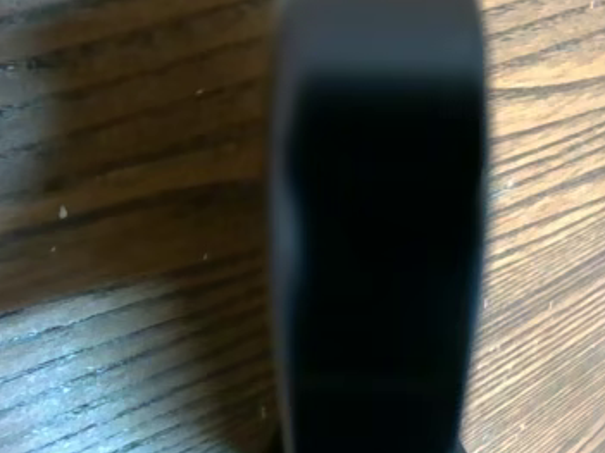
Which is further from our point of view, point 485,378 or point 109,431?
point 485,378

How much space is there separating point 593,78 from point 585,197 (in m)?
0.04

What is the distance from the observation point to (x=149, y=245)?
10.3 cm

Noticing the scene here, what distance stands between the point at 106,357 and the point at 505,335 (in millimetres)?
119

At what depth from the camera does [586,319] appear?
0.648 ft

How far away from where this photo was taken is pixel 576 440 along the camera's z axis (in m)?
0.23

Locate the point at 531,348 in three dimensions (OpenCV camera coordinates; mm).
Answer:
(78, 42, 184)

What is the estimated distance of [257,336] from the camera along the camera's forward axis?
0.12m

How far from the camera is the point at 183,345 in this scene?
0.12 m

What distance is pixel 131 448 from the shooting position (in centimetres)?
11.7

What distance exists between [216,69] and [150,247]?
0.109ft

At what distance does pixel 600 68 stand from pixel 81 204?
140mm

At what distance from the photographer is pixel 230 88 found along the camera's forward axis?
9.9 cm

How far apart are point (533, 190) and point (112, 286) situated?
113 millimetres

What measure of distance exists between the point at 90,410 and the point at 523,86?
12.1 cm

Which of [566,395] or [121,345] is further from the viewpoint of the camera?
[566,395]

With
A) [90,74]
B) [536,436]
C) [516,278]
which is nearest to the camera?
[90,74]

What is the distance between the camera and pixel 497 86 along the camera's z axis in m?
0.13

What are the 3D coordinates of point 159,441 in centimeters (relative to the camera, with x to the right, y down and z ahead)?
(-2.8, 4.4, 12.0)

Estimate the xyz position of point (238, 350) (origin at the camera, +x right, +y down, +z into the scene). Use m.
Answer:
(-0.013, 0.026, 0.122)

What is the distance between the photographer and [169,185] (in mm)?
101

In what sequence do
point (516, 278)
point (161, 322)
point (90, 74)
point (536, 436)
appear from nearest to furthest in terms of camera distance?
point (90, 74), point (161, 322), point (516, 278), point (536, 436)

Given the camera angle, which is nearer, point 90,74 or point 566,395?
point 90,74
